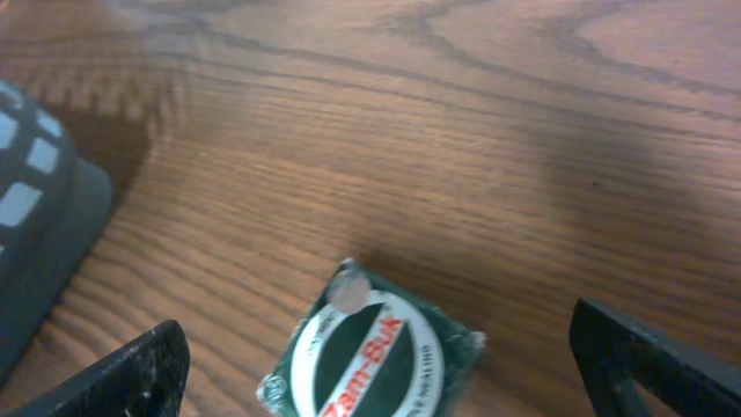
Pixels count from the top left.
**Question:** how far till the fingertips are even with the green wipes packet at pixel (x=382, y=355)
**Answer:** ~28 millimeters

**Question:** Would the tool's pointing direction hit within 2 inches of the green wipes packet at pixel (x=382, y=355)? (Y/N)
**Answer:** Y

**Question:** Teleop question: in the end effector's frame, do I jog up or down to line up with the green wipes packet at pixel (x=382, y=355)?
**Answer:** down

